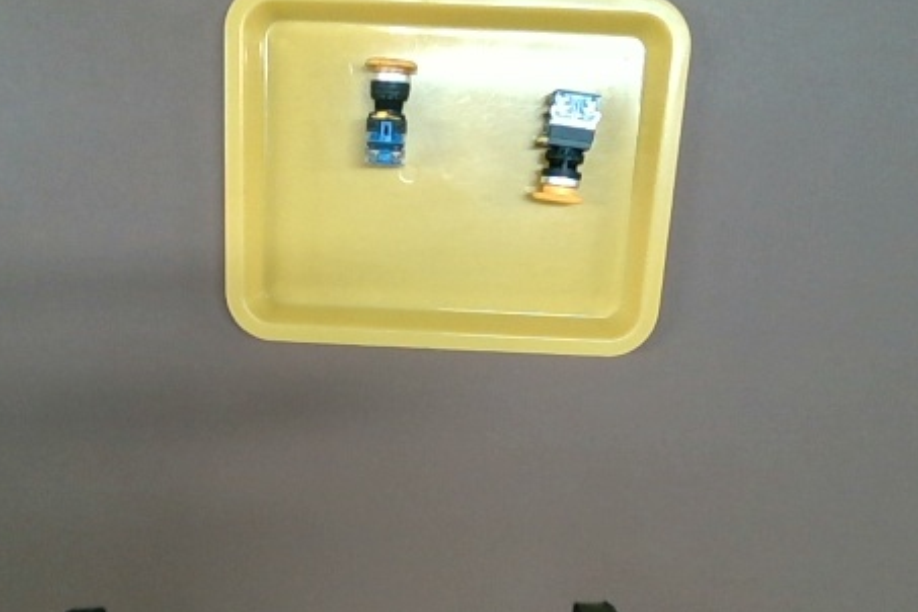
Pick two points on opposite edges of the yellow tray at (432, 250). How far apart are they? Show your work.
Real size: about 33.2 cm
Edge pixels: (226, 157), (673, 177)
Size in pixels = sqrt((673 - 226)^2 + (177 - 157)^2) = 447 px
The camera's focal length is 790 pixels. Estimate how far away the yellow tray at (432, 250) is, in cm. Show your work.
Distance from the camera = focal length * real size / size in pixels = 790 * 33.2 / 447 = 58.7 cm
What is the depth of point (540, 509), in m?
0.664
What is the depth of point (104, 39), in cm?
59.0
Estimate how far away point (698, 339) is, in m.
0.625
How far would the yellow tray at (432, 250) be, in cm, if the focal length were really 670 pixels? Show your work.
Distance from the camera = focal length * real size / size in pixels = 670 * 33.2 / 447 = 49.8 cm
